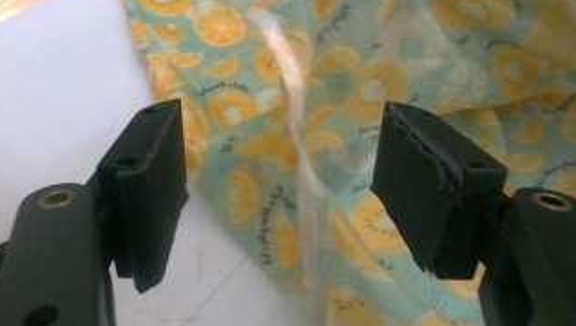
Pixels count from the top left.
The surface at (187, 325) has a depth from the camera of 0.22 m.
Judging by eye, the surface at (145, 138) is 0.09 m from the camera.
The direct distance between the surface at (453, 236) and the surface at (84, 138) works out to 0.26 m.
A string stretched from the surface at (182, 26) to the surface at (187, 325) would measure 0.24 m.
The segment joining the surface at (38, 147) and the surface at (15, 116) has a length of 0.04 m.
Between the surface at (453, 236) and the surface at (182, 26), the object deeper in the scene is the surface at (182, 26).
